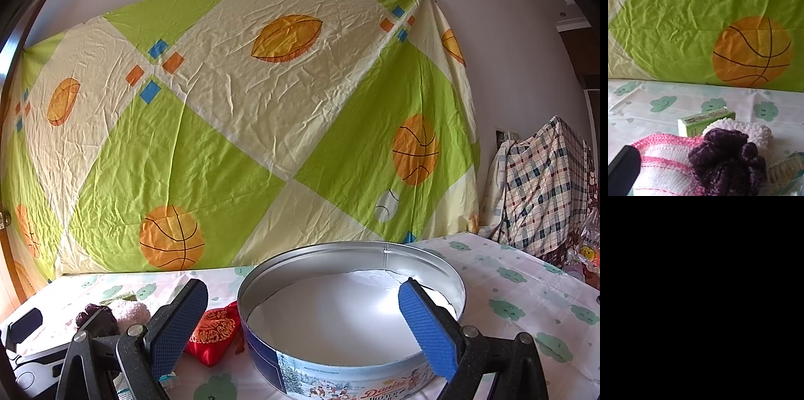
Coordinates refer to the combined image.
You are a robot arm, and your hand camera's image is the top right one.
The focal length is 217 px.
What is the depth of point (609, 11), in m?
0.387
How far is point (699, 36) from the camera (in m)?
0.390
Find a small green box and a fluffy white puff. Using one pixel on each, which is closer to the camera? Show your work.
Small green box: pixel (706, 120), depth ≈ 24.6 cm
Fluffy white puff: pixel (754, 128), depth ≈ 21.4 cm
Comparison: 21.4 < 24.6
Closer to the camera: fluffy white puff
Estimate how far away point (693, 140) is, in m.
0.196
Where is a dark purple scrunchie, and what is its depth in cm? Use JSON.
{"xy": [727, 169], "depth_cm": 14.0}
